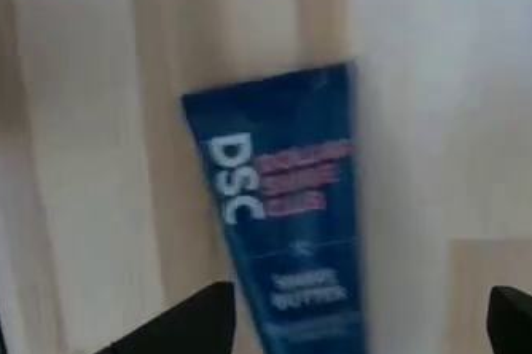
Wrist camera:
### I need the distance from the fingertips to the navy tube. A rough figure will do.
Around 0.03 meters.

